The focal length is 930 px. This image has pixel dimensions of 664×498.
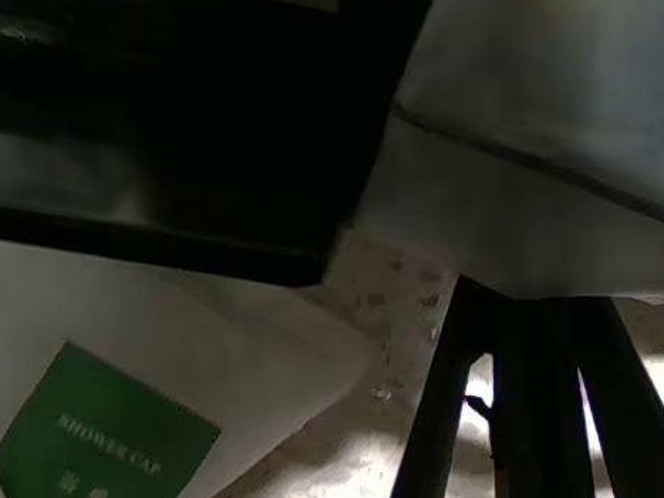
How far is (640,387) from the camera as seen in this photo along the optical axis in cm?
9.8

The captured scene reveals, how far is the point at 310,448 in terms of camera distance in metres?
0.187

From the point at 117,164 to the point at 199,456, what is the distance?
59 mm

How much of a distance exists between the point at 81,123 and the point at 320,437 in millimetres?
85

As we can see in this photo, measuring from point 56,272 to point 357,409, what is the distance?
0.205 ft

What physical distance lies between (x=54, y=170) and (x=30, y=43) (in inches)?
1.09

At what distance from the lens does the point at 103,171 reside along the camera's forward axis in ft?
0.382

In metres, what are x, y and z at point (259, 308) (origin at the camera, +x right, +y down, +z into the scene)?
(-0.012, 0.010, 0.161)

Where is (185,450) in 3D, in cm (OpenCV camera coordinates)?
(-2.4, 3.3, 15.5)

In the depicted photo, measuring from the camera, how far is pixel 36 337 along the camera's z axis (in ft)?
0.490

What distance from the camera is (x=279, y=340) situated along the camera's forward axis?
16.2 centimetres

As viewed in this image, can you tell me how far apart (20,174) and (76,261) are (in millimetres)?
38

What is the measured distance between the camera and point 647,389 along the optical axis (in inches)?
3.83

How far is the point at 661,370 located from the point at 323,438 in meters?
0.068

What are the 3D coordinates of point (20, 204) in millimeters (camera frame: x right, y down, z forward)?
(-34, -5, 109)

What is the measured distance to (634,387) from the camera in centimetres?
9.8

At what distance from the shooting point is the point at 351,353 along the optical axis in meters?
0.171

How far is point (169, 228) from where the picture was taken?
107mm
